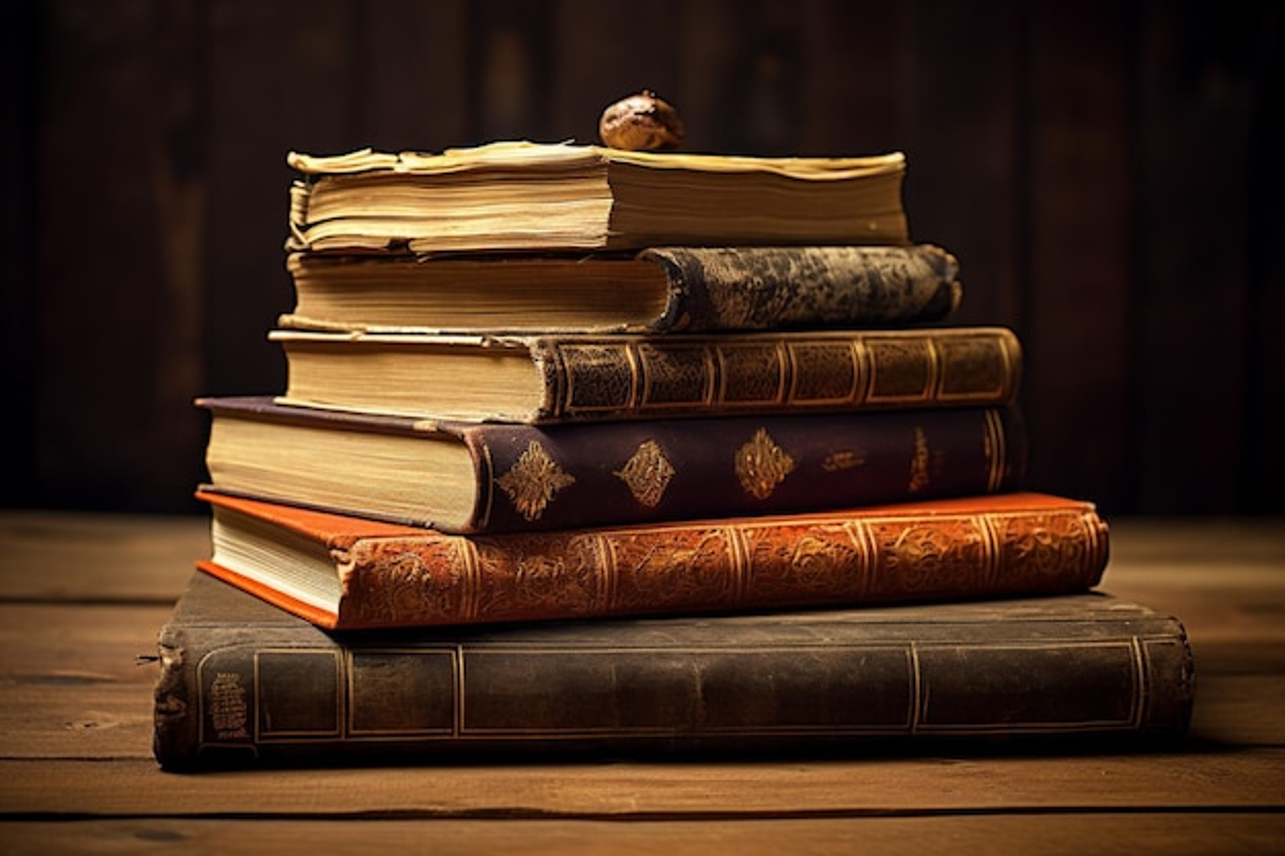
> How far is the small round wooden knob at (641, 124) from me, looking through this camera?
Approx. 81.3cm
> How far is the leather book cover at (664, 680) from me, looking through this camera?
Approx. 73.7cm
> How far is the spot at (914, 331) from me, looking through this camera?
Approx. 82.7cm
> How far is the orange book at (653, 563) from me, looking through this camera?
Approx. 75.8cm
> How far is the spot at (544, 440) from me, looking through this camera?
Approx. 74.8cm
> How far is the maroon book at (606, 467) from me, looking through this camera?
Approx. 75.7cm
